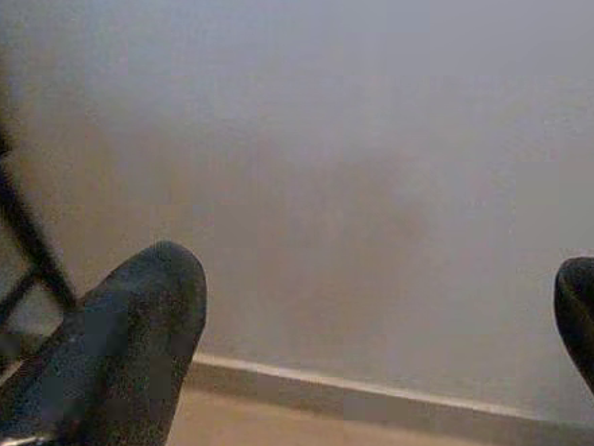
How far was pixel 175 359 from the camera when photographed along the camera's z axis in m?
0.086

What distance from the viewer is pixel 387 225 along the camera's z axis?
551 mm

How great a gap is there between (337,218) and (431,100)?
17.0cm

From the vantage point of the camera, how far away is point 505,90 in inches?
16.57

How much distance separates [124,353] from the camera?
2.65 inches

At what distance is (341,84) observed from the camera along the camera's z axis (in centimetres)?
45.6

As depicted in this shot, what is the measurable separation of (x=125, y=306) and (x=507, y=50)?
0.397 metres

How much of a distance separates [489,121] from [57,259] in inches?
22.90

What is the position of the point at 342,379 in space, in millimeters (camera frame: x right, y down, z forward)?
(67, 228, 792)

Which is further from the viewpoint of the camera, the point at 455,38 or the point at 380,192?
the point at 380,192

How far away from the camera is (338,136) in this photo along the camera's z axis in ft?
1.620

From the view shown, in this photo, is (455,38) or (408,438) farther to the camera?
(408,438)

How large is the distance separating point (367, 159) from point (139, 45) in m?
0.223

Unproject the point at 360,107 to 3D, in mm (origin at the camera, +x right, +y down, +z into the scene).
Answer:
(54, -98, 465)

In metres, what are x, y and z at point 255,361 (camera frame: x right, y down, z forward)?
(-0.061, 0.208, 0.822)

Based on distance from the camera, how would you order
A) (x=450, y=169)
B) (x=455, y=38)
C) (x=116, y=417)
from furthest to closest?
(x=450, y=169) > (x=455, y=38) > (x=116, y=417)

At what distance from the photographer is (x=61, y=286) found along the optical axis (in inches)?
28.65

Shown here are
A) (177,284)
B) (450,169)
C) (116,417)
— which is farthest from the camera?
(450,169)

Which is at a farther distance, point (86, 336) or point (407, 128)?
point (407, 128)

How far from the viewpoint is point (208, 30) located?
45.6 centimetres

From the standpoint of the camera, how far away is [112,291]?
0.077m

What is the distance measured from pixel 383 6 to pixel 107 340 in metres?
0.385

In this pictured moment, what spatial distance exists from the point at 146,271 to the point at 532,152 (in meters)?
0.434
